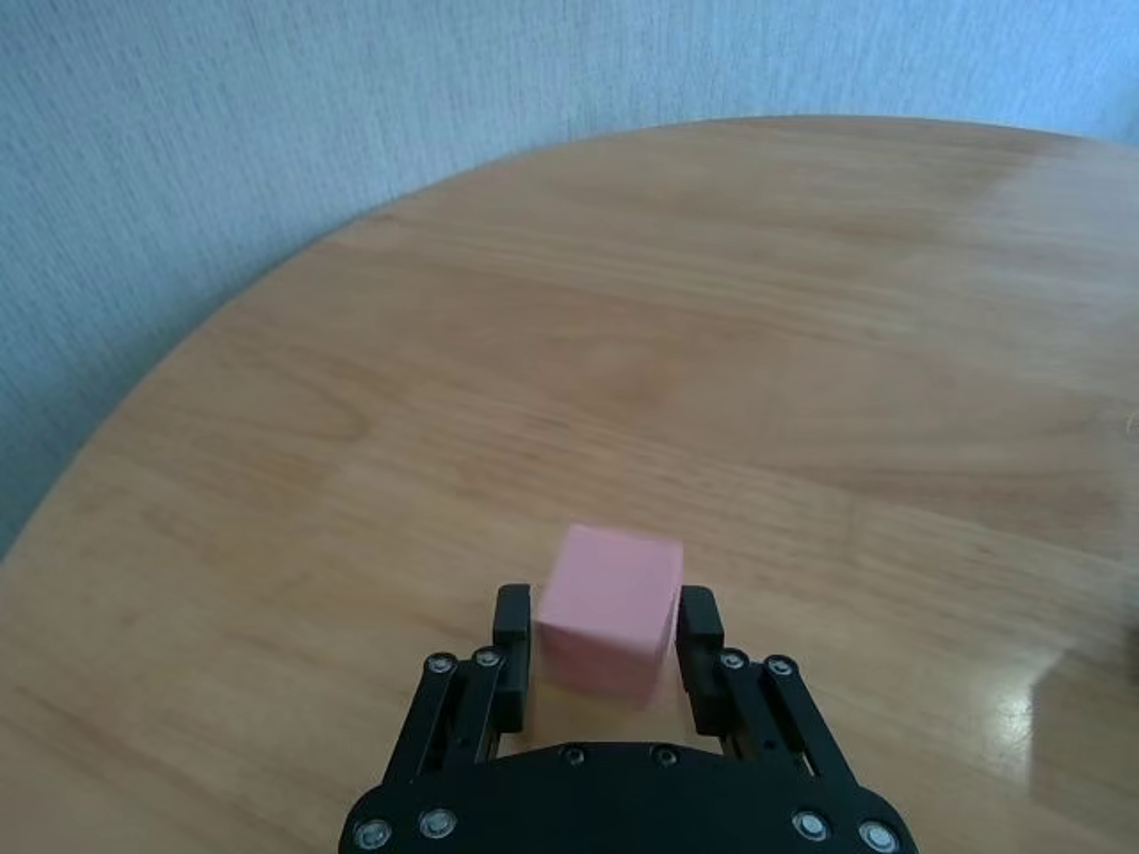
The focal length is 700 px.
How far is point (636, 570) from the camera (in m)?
0.173
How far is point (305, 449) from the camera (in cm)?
25.1
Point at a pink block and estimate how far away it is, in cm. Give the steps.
Pixel: (607, 612)
Edges: (593, 691), (622, 532)
Size in the image = √((622 − 593)² + (691 − 532)²) = 162 px
Physical size ≈ 4.1 cm
Distance = focal length × physical size ÷ size in the image = 700 × 4.1 ÷ 162 = 17.7 cm
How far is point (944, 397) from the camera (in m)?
0.250
